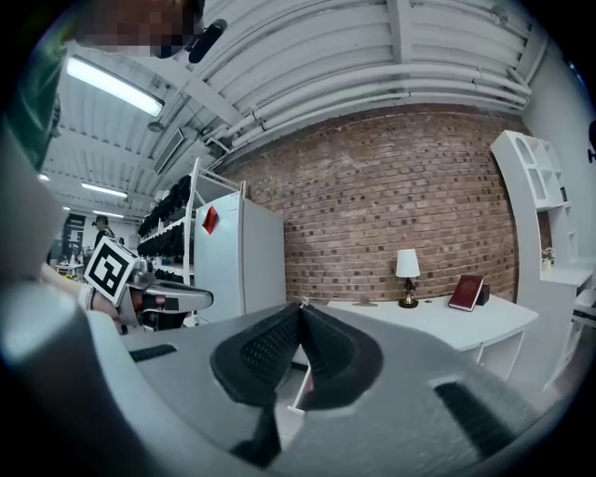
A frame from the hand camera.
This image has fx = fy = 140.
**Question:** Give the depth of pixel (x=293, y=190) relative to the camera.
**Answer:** 4.4 feet.

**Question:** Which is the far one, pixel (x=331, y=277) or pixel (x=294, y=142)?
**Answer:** Pixel (x=294, y=142).

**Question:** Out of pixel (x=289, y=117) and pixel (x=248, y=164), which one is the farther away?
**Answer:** Pixel (x=248, y=164).

